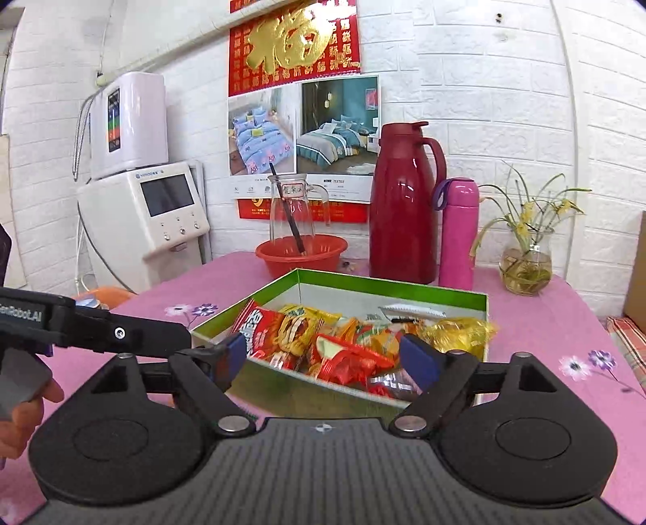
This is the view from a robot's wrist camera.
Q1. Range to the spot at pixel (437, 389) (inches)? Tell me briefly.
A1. Measured from the camera, the spot at pixel (437, 389) is 2.8 inches away.

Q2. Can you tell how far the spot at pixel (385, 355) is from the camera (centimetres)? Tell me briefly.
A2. The spot at pixel (385, 355) appears at a camera distance of 26.1 centimetres.

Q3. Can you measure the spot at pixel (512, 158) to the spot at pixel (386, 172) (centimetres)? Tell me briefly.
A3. Straight-line distance, the spot at pixel (512, 158) to the spot at pixel (386, 172): 27.9 centimetres.

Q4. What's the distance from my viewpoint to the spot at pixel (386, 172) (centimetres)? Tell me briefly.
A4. The spot at pixel (386, 172) lies at roughly 52.7 centimetres from the camera.

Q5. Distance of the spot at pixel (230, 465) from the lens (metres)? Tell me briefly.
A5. In camera coordinates, the spot at pixel (230, 465) has a depth of 0.041 metres.

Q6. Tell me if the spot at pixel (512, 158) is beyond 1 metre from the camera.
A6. No

